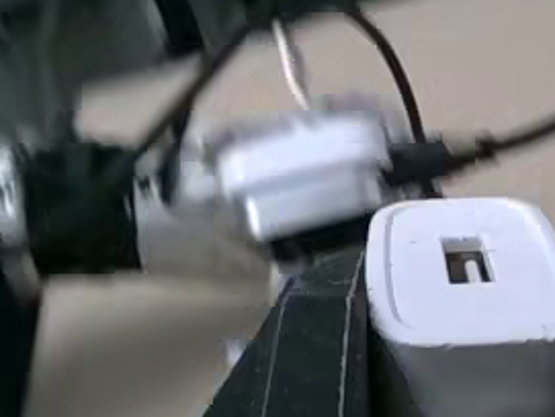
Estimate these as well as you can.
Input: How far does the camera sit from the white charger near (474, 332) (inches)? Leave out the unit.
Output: 2.9
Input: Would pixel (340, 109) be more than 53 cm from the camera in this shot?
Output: no
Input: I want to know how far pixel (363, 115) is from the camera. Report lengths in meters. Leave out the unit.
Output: 0.247
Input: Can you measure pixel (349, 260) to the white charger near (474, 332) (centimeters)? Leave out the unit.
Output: 2.2
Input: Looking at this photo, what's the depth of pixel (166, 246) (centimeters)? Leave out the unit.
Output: 32.6
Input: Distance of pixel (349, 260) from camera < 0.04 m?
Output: no
